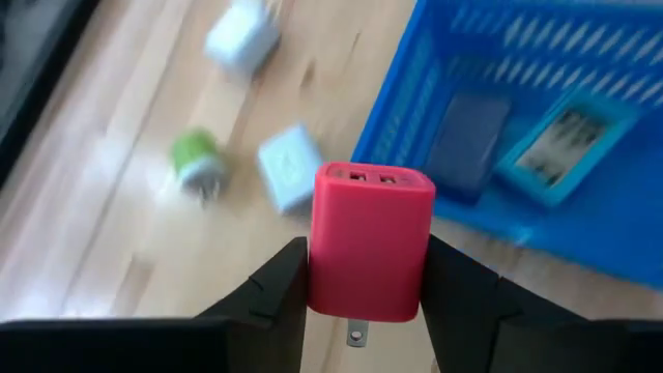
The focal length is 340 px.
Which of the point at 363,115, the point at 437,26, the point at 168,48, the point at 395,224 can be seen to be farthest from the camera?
the point at 168,48

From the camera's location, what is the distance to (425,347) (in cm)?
17.7

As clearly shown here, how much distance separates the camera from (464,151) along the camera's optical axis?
0.182 m

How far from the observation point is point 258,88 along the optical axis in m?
0.256

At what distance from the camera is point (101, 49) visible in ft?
1.075

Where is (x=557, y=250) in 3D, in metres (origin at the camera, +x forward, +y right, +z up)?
(0.162, 0.109, -0.030)

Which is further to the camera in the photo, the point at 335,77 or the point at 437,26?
the point at 335,77

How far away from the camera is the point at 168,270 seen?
0.774 ft

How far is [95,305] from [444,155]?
0.268 metres

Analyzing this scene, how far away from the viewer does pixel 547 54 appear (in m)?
0.169

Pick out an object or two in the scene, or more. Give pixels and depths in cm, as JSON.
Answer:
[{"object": "green plug", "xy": [194, 161], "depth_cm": 21.8}, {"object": "light blue box", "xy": [566, 140], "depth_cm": 17.0}, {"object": "red charger block", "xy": [370, 240], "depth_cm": 8.7}, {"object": "pale blue block", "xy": [288, 177], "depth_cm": 19.9}, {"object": "navy block", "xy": [468, 144], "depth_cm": 18.2}]

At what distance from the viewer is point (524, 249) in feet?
0.573

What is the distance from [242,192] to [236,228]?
1.01 inches

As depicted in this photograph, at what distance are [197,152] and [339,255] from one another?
6.55 inches

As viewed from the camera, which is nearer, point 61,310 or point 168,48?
point 61,310

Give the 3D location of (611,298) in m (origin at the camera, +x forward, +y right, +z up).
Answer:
(0.159, 0.133, -0.052)

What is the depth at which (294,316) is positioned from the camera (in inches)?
2.87

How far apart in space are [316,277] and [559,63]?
16.9 centimetres
